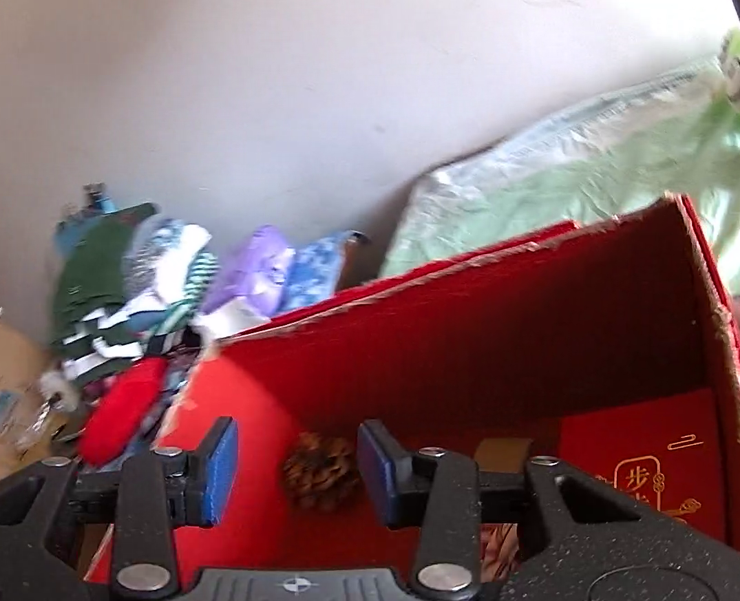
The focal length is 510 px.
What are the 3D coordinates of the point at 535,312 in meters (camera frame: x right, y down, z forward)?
(0.082, 0.006, 0.245)

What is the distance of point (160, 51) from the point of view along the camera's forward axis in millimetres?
647

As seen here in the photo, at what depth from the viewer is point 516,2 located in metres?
0.493

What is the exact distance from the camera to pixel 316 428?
15.17 inches

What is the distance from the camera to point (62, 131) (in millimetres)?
804

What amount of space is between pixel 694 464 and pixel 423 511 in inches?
6.60

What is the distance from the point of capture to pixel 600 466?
215 millimetres

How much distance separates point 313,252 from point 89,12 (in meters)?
0.521

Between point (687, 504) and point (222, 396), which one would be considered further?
point (222, 396)

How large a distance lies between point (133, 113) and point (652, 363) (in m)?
0.807

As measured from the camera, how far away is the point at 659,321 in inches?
8.91

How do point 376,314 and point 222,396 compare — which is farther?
point 222,396

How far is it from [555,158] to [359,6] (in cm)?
29.0

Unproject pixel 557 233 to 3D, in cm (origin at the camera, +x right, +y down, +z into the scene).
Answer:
(8.4, -2.9, 21.6)

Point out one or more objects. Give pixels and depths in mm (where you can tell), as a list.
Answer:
- pine cone [323, 471]: 330 mm
- green bedding [608, 158]: 453 mm
- gold-printed red packet [643, 475]: 199 mm
- green plush toy [739, 62]

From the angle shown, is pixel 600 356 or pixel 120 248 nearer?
pixel 600 356

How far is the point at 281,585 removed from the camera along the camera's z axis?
0.057m

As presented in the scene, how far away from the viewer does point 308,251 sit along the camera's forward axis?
28.34 inches
